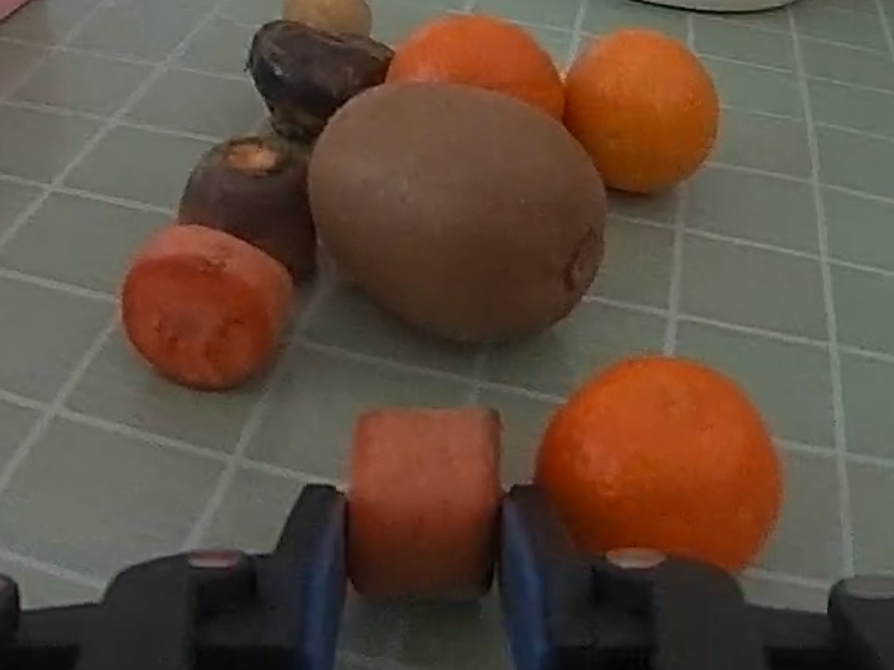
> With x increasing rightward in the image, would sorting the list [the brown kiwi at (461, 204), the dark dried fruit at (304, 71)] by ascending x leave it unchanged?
no
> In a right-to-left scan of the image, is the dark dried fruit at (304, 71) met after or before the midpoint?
after
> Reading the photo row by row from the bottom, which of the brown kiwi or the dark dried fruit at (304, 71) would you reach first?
the brown kiwi
